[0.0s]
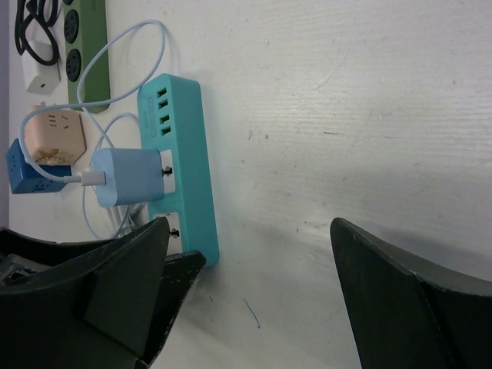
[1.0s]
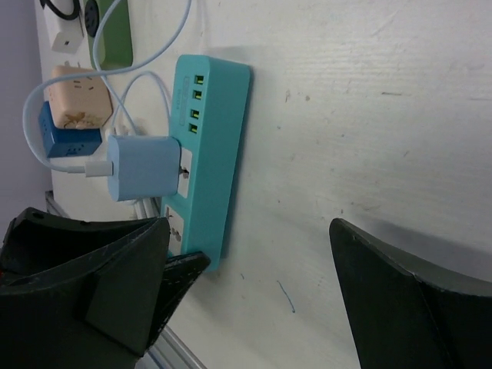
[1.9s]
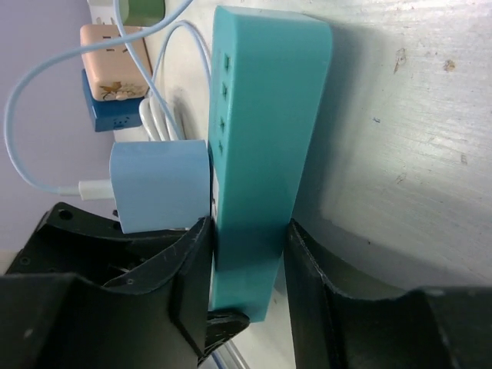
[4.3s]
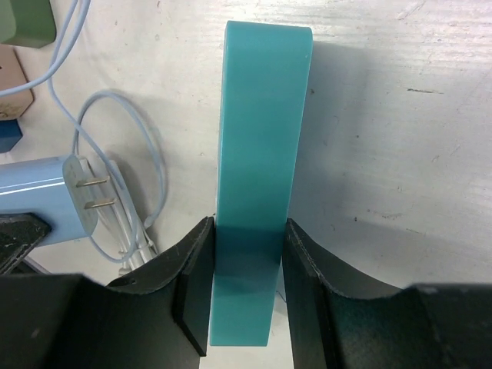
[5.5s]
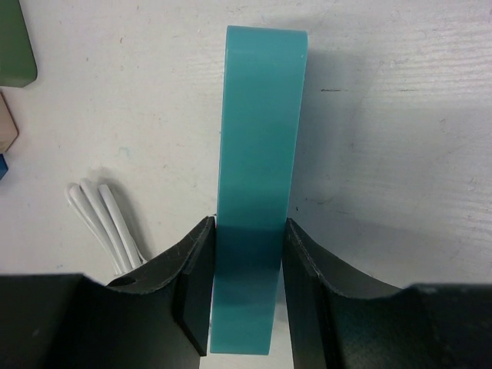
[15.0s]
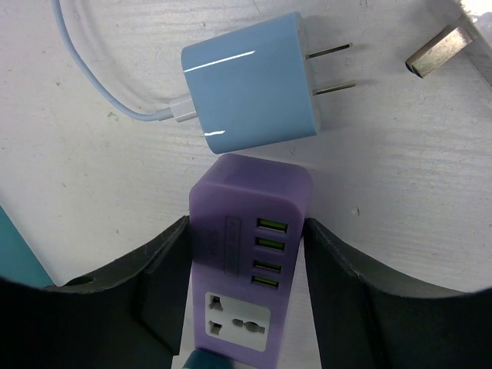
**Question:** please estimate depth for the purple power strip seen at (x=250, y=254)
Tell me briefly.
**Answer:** It's about 0.130 meters away.

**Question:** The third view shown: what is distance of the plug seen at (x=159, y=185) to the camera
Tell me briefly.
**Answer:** Looks like 0.128 meters.

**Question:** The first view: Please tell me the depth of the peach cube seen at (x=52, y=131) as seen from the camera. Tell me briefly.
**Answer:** Close to 0.363 meters.

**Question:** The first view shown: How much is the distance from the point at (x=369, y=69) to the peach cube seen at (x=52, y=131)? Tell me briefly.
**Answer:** About 0.365 meters.

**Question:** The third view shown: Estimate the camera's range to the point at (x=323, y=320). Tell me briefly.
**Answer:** That's 0.063 meters.

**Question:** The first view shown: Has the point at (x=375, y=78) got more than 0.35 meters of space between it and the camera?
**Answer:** no

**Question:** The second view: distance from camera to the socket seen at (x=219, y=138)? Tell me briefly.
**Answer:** Looks like 0.200 meters.

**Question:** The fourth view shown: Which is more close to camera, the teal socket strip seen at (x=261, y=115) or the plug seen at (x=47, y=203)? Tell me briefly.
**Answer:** the teal socket strip

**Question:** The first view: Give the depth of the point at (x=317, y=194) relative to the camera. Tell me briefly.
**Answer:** Maybe 0.192 meters.

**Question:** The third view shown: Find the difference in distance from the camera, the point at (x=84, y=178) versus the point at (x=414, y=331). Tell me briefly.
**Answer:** Estimated 0.664 meters.

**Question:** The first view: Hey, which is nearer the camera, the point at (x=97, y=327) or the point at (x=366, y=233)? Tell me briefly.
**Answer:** It's the point at (x=97, y=327).

